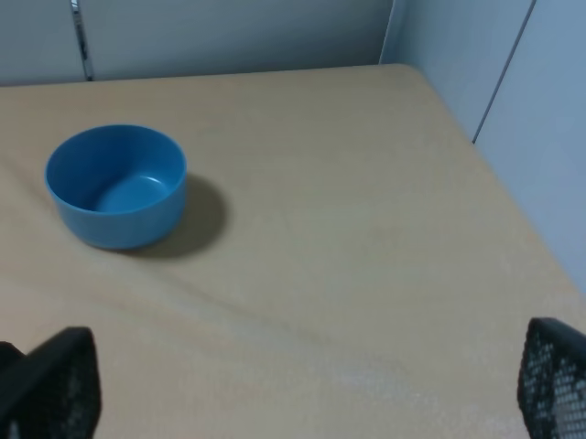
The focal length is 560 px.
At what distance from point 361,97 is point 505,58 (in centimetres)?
17.0

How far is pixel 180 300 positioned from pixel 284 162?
0.635ft

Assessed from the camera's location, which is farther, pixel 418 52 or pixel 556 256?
pixel 418 52

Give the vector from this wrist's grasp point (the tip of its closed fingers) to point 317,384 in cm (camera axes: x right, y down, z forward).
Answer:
(1.4, 9.0, 28.8)

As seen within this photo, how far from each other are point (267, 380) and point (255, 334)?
0.129 ft

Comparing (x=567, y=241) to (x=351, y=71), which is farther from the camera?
(x=351, y=71)

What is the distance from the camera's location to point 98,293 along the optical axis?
1.455 feet

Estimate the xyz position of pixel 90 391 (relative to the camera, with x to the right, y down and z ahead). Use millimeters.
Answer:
(-42, 35, 116)

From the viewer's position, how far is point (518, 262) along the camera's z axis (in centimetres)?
51.0

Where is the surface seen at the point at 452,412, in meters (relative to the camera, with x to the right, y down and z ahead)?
(0.113, 0.139, 0.405)

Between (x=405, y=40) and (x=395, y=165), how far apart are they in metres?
0.25

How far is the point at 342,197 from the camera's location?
54.6 centimetres

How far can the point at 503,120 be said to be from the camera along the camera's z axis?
569 millimetres

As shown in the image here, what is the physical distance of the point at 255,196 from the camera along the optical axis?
0.54m

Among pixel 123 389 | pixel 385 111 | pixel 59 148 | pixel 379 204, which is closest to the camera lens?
pixel 123 389

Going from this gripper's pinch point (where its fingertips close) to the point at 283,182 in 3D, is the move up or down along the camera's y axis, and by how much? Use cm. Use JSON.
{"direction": "up", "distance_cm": 6.8}

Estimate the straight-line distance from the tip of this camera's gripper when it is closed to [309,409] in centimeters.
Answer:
29.4

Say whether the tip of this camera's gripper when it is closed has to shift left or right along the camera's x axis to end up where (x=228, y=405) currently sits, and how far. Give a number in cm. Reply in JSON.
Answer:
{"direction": "left", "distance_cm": 4.9}

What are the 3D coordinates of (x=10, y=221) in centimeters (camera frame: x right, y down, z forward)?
(-24.4, 0.1, 48.4)

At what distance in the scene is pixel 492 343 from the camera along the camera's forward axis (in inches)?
17.64

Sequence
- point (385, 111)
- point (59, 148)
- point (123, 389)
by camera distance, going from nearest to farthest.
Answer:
point (123, 389) → point (59, 148) → point (385, 111)

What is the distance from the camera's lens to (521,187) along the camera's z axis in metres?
0.56

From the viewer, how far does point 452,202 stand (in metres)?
0.56

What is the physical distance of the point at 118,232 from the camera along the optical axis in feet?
1.47

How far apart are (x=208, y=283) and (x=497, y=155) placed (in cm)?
33.2

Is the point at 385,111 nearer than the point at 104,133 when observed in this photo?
No

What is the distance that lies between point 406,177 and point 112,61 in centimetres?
36.1
